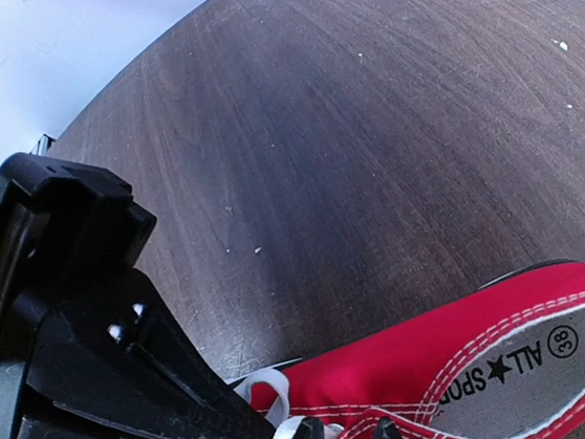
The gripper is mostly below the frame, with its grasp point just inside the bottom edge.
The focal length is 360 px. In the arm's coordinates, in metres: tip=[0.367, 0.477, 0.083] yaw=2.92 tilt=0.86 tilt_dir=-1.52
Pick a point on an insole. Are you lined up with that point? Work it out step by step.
Insole: at (522, 383)
Where the gripper would land if it went straight down: (357, 426)
Offset right in the picture ≈ 0.057 m
Offset up in the picture ≈ 0.009 m
Picture right, in the arm's axes = (cos(yaw), sin(yaw)) = (cos(2.92), sin(2.92)) = (-0.976, 0.220)
Picture up, in the arm's axes = (-sin(yaw), cos(yaw)) = (-0.220, -0.976)
Move = offset right × picture right + offset up × picture up = 0.057 × (-0.976, 0.220) + 0.009 × (-0.220, -0.976) = (-0.058, 0.004) m
Target = tip + move = (0.367, 0.477) + (-0.058, 0.004) = (0.309, 0.481) m
Length of the move = √((-0.058)² + 0.004²) = 0.058 m
Lined up (within 0.02 m)? 0.058 ≥ 0.02, so no
